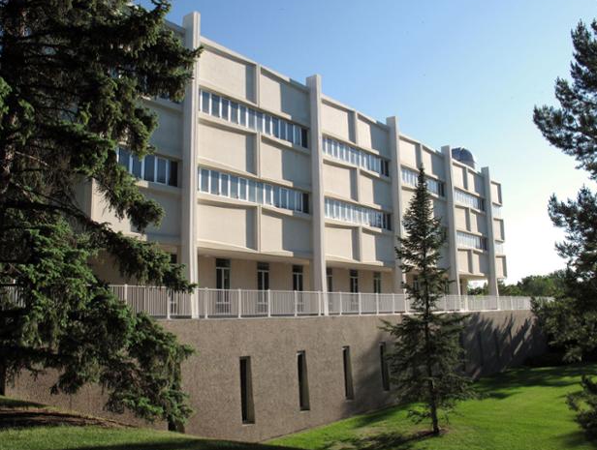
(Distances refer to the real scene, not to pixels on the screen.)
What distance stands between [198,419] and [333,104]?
61.7 feet

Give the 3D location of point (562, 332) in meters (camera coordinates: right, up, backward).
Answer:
(7.54, -3.07, -16.03)

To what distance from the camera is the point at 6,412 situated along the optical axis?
10.4m

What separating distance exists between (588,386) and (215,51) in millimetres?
17385

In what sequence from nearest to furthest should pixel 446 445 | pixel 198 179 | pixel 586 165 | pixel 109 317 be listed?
1. pixel 109 317
2. pixel 586 165
3. pixel 446 445
4. pixel 198 179

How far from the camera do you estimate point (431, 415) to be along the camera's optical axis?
19.0 metres

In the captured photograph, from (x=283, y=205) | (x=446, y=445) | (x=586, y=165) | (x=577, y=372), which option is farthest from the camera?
(x=577, y=372)

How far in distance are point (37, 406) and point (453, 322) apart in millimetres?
13967

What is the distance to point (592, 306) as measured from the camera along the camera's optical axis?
1332cm

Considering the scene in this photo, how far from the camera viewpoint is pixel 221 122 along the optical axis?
22084mm

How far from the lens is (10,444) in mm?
7950

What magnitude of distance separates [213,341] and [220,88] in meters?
10.6

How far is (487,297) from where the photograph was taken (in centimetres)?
3746

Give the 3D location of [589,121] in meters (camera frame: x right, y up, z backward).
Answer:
(7.42, 2.64, -14.37)

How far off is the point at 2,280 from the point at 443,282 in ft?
48.2

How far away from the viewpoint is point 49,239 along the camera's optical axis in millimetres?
9038

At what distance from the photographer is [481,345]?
34638mm

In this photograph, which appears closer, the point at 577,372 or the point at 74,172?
the point at 74,172

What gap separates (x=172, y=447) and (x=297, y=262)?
18.5 m

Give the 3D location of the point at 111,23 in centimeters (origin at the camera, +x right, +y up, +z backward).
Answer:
(-321, 346, -971)

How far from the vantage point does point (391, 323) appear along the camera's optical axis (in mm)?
23997

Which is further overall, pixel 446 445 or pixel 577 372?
pixel 577 372

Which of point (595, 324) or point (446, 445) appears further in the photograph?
point (446, 445)
